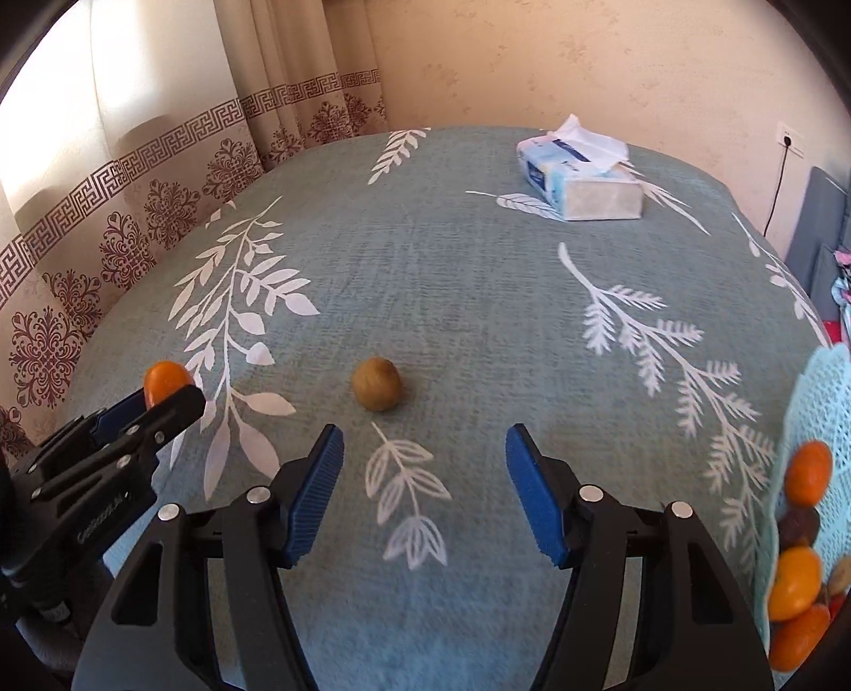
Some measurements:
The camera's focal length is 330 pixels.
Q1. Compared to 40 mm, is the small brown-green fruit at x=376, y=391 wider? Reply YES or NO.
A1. NO.

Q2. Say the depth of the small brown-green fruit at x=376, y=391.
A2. About 16 cm.

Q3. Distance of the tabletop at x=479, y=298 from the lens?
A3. About 21 cm.

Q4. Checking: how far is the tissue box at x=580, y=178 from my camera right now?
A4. About 23 cm.

